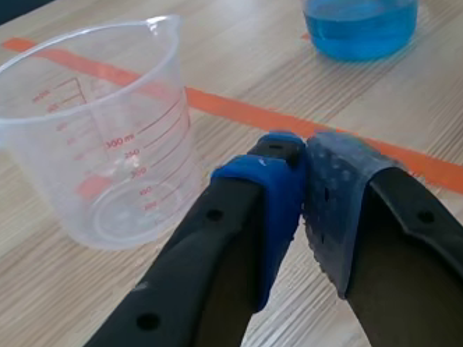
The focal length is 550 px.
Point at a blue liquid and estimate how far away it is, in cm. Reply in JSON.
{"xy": [360, 21], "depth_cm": 35.6}
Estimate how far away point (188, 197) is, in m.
0.273
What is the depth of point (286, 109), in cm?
34.7
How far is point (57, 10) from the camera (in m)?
0.632
